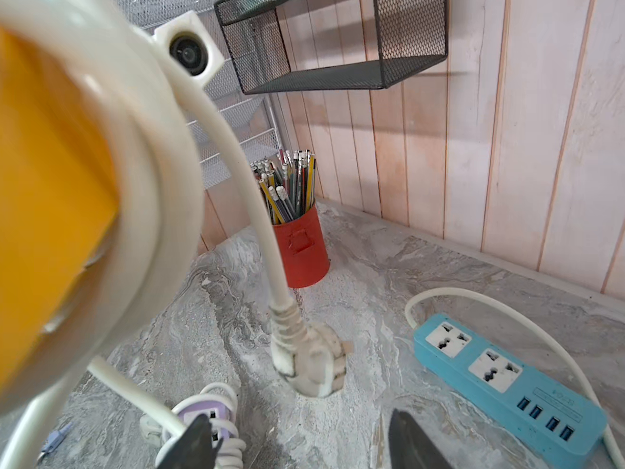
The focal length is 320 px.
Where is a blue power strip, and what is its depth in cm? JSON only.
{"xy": [544, 412], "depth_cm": 26.8}
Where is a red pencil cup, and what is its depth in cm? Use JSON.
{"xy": [299, 236], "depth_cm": 47.7}
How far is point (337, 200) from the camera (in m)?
0.761
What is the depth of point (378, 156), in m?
0.598
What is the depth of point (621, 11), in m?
0.290
